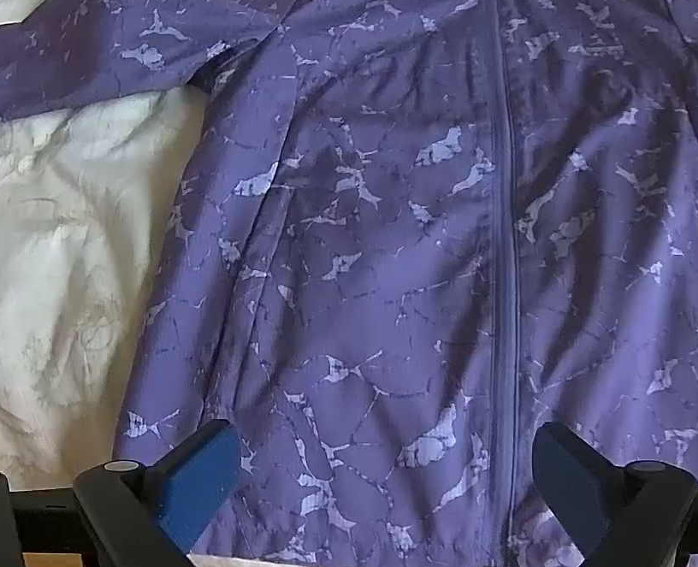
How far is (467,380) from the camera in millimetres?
340

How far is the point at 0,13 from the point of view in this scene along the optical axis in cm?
52.4

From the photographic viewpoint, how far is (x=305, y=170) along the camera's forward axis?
0.402 metres

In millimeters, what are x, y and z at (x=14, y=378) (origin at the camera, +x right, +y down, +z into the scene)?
(-211, 58, 359)

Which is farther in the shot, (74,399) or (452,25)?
(452,25)

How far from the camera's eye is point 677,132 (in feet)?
1.295

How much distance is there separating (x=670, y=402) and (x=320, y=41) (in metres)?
0.346

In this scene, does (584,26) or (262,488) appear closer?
(262,488)

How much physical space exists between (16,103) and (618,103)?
463mm

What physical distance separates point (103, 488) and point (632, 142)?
1.328 ft

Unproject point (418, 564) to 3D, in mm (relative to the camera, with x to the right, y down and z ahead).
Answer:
(35, 146, 309)

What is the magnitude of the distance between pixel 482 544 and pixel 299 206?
0.733 feet

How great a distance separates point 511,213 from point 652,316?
108 mm

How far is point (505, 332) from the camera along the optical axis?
35.0 cm

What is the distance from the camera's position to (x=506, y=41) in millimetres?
460

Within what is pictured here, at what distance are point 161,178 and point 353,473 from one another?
235 millimetres

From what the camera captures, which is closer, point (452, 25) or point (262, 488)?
point (262, 488)

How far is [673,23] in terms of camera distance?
1.496 ft

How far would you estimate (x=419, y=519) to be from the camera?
0.316 m

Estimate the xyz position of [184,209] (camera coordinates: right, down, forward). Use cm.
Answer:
(-10.1, -4.5, 38.0)

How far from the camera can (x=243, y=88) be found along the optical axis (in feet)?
1.375
